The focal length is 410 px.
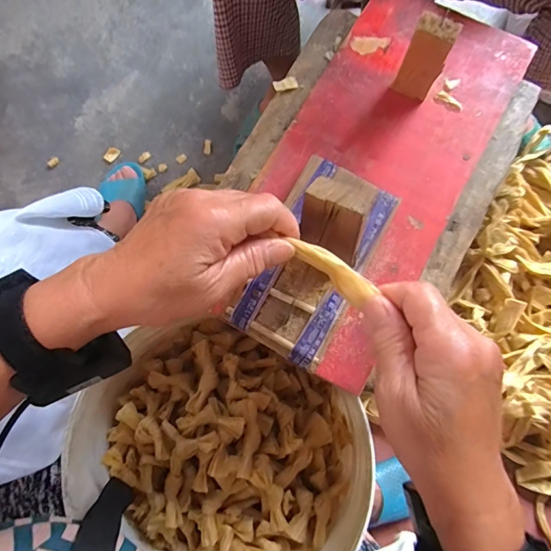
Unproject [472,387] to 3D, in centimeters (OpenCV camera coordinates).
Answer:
(9.9, 5.6, 20.7)

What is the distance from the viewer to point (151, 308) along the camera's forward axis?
9.15 inches

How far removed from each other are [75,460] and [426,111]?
48.1 cm

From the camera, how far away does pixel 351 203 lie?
270 millimetres

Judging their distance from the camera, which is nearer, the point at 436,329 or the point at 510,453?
the point at 436,329

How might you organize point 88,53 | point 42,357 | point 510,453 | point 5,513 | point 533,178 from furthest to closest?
point 88,53
point 533,178
point 510,453
point 5,513
point 42,357

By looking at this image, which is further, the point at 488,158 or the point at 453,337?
the point at 488,158

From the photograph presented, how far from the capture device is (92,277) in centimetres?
23.5

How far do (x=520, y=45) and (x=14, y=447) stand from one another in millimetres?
598

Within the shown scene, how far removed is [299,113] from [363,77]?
0.075 m

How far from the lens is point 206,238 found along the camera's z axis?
0.744 ft

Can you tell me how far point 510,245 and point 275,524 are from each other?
1.887 feet

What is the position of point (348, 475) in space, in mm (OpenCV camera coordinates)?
(82, 223, 460)

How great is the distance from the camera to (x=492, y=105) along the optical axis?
15.30 inches

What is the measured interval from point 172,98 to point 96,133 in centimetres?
18.3

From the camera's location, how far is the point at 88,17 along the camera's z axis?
3.191ft

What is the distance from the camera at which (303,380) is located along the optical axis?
0.489 metres

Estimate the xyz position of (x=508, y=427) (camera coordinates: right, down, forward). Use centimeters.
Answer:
(38.7, 25.3, 68.7)

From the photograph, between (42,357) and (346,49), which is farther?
(346,49)

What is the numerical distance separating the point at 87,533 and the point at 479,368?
32.2cm

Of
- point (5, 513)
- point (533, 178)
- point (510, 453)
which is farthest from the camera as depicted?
point (533, 178)

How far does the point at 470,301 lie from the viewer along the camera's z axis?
71.7 centimetres

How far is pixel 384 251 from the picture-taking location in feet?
1.170
